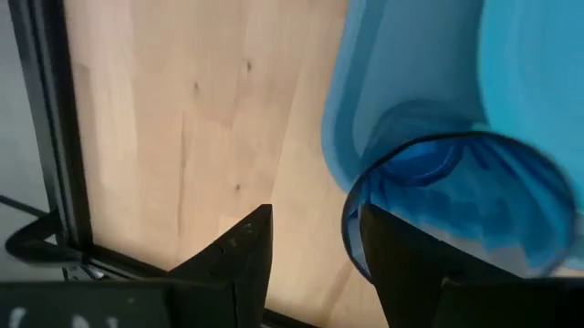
**Question:** Depth reading at the tray at <401, 68>?
a: 7.4 cm
b: 12.2 cm
c: 19.9 cm
d: 32.6 cm
**Answer:** c

**Question:** distance from camera to the cup at <461, 196>?
a: 21.9 cm
b: 36.6 cm
c: 61.2 cm
d: 102.5 cm
**Answer:** a

**Question:** In this picture, how far from the camera is the surface at <112, 32>?
a: 23.9 cm
b: 11.3 cm
c: 16.4 cm
**Answer:** a

**Question:** What distance is the surface at <136, 45> from the camera at?
a: 14.0 cm
b: 4.8 cm
c: 23.8 cm
d: 8.2 cm
**Answer:** c

**Question:** Could you check if the surface at <119, 199> is closer to the camera than 53 cm?
a: Yes
b: No
**Answer:** a

**Question:** Depth reading at the surface at <276, 204>?
a: 13.8 cm
b: 26.0 cm
c: 48.8 cm
**Answer:** b

**Question:** How far into the scene is the surface at <36, 238>, counting from the camera?
a: 65.3 cm
b: 137.8 cm
c: 31.0 cm
d: 14.7 cm
**Answer:** c

